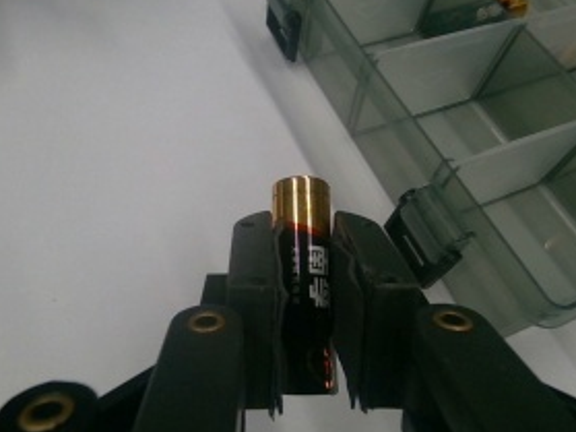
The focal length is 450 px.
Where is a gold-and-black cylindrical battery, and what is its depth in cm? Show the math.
Location: (300, 193)
Edges: (300, 176), (308, 393)
Apparent size = sqrt((308 - 300)^2 + (393 - 176)^2) = 217 px
Real size ≈ 4.6 cm
Depth = focal length * real size / apparent size = 450 * 4.6 / 217 = 9.5 cm
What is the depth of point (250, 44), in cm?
21.8
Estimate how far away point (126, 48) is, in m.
0.213
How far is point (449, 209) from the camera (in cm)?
13.2
